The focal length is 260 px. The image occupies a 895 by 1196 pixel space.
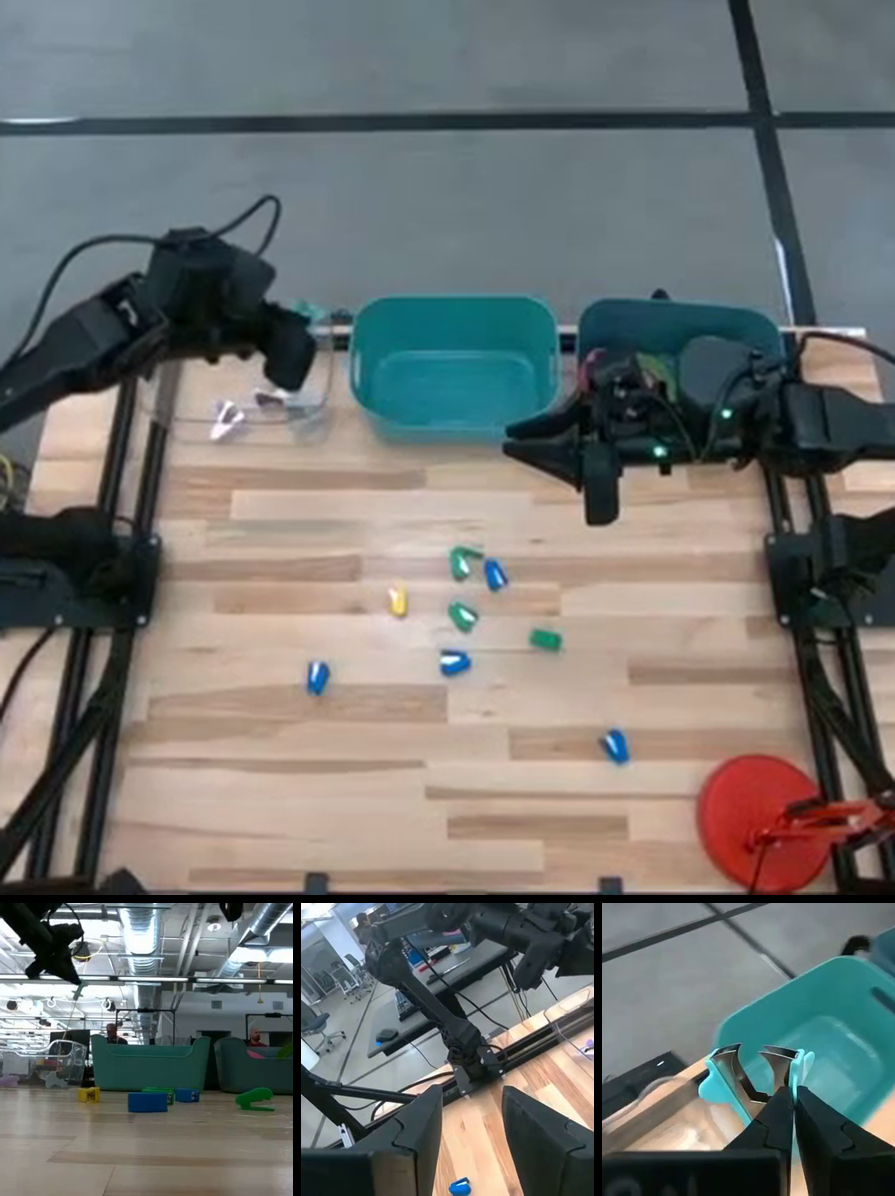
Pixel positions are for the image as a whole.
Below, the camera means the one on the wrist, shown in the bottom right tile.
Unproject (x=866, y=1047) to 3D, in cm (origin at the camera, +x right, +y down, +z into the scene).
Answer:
(20.1, -0.4, 43.2)

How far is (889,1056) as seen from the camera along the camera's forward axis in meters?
0.405

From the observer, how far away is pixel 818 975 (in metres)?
0.376

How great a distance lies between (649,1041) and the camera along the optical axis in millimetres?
1387

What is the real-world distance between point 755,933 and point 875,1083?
1792 mm

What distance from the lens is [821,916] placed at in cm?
216.3

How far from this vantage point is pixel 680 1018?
147.8cm

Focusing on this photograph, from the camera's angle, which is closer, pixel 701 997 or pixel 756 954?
pixel 701 997

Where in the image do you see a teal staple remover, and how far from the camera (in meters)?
(729, 1071), 0.128 meters

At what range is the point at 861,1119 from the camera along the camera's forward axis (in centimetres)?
30.1

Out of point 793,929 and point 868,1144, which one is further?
point 793,929

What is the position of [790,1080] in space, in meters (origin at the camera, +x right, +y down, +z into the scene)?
(0.018, 0.013, 0.112)

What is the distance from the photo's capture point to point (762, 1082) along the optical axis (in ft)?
1.250

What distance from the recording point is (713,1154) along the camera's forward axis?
0.036 meters

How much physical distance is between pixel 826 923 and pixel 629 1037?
5.692 ft

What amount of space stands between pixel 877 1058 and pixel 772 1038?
0.594 ft

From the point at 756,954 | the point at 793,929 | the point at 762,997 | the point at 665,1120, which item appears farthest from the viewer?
the point at 793,929

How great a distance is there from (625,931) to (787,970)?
1106mm
